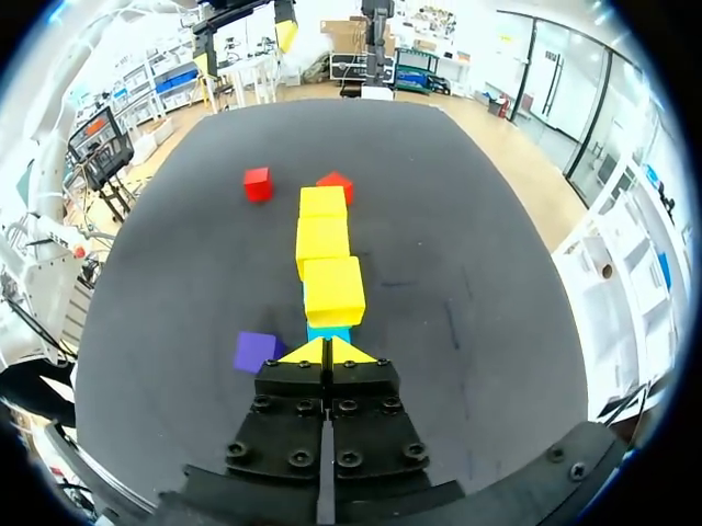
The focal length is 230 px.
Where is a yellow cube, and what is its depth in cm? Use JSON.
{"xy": [335, 300], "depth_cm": 11.3}
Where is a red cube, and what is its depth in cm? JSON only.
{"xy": [257, 180], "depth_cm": 26.2}
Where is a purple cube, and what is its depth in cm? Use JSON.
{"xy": [257, 347], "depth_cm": 15.2}
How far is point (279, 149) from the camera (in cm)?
35.5
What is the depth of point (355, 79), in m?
2.688
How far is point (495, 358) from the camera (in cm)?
16.7
